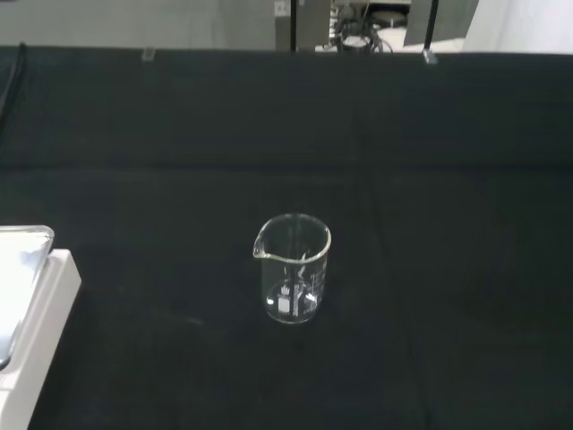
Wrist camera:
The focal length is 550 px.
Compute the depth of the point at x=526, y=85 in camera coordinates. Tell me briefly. 92.9 centimetres, roughly.
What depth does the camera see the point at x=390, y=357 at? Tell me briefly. Roughly 53.8 centimetres from the viewpoint.
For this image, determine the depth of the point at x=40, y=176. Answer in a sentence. Its depth is about 71.9 centimetres.
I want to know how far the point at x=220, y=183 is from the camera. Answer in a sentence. That's 72.1 centimetres.
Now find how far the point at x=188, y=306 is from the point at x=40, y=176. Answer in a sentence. I'd say 30.0 centimetres.
